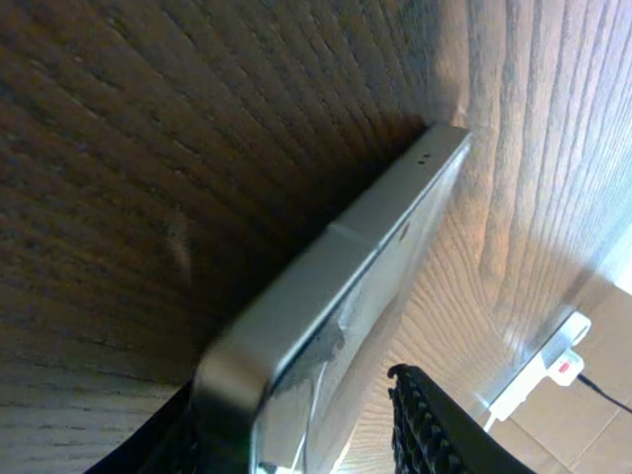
In the wrist view, the vertical jog that puts the tool tip in line with the phone at pixel (337,296) is 3.4 centimetres up.
The camera sees the phone at pixel (337,296) at a depth of 6.8 centimetres.
Lining my fingers up with the phone at pixel (337,296) takes a sideways move of 0.4 centimetres to the right.
